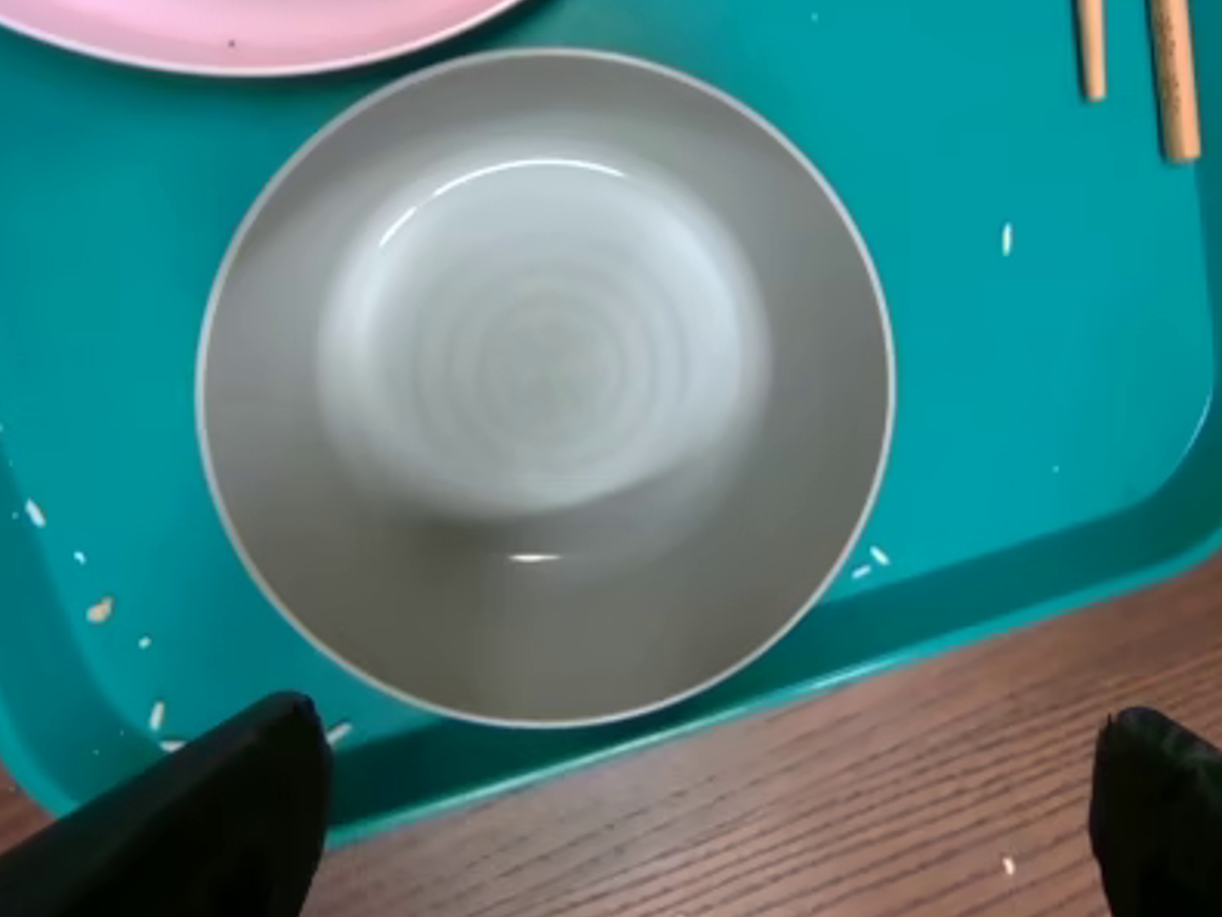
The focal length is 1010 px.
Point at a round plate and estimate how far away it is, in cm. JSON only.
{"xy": [544, 347], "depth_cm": 21.7}
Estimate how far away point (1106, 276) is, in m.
0.24
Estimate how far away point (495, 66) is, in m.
0.16
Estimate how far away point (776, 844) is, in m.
0.26
